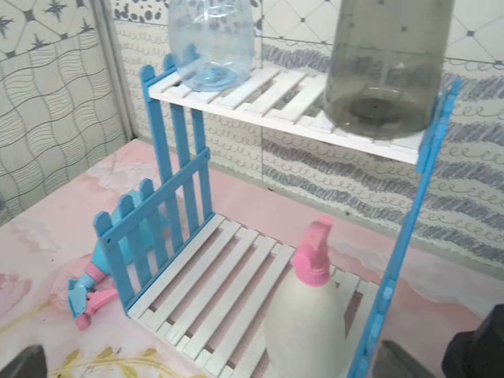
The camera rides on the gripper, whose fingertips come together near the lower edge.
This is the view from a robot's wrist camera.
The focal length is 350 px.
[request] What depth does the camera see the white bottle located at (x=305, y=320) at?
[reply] 33 centimeters
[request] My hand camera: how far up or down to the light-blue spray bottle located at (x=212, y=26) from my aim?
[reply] 5 centimeters up
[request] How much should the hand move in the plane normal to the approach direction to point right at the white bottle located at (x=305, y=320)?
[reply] 9 centimeters right, 18 centimeters down
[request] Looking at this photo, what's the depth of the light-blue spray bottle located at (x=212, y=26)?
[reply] 32 centimeters
